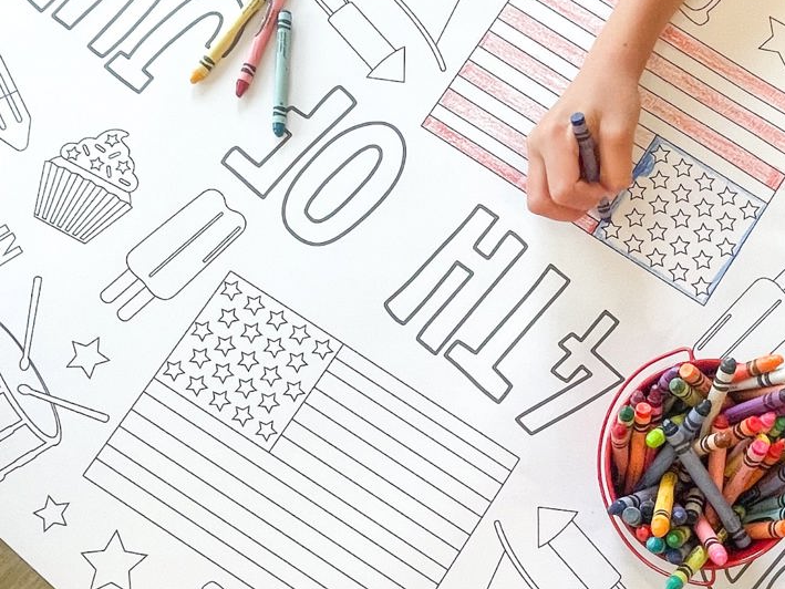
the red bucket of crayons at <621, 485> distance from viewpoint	978 mm
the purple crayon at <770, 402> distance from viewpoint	915 mm
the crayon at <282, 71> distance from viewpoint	1034 mm
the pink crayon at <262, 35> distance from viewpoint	1037 mm
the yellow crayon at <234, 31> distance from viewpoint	1036 mm
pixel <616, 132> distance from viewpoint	999 mm
